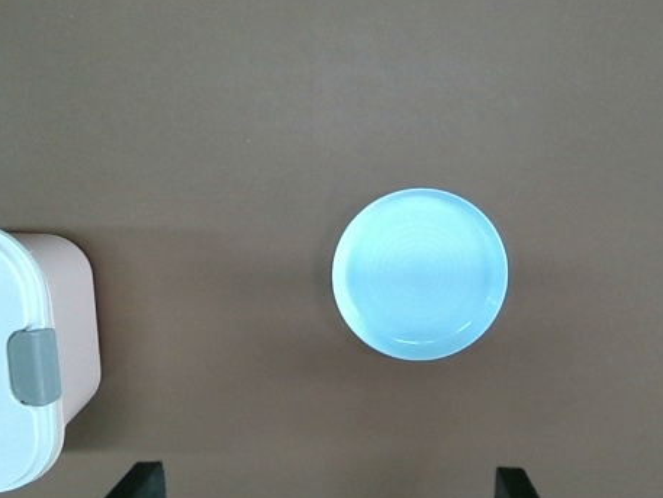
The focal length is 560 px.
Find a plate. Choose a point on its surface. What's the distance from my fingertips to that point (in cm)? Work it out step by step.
Where the fingertips would meet: at (335, 479), depth: about 16.4 cm
Plate: at (421, 257), depth: about 60.0 cm
Forward = object depth - fingertip depth = 60.0 - 16.4 = 43.6 cm
Right of the fingertips: about 6.3 cm
Down from the fingertips: about -7.8 cm
Straight-line distance = sqrt(forward^2 + right^2 + down^2) = sqrt(43.6^2 + 6.3^2 + (-7.8)^2) = 44.7 cm
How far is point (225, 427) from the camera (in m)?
0.647
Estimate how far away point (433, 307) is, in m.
0.611
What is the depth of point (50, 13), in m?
0.560
